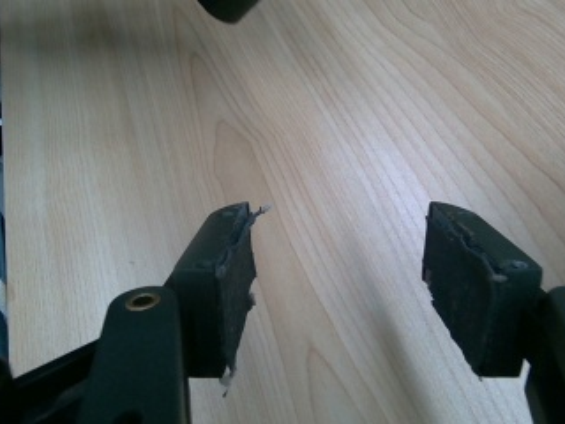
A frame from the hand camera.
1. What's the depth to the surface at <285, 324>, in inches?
6.3 in
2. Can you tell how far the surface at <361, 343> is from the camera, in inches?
5.9 in
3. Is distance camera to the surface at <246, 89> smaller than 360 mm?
yes
